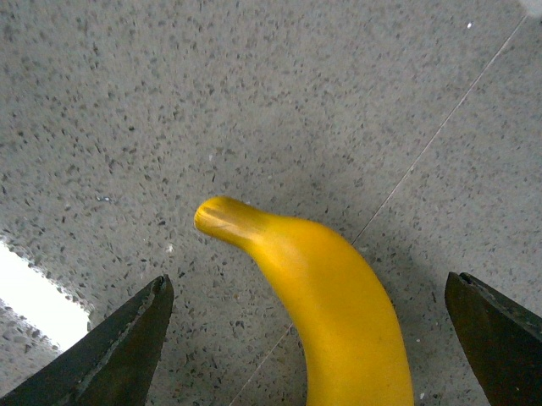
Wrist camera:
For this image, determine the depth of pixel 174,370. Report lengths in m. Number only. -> 0.134
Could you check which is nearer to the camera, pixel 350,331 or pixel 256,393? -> pixel 350,331
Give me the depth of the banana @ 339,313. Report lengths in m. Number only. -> 0.119
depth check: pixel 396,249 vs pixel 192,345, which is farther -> pixel 396,249
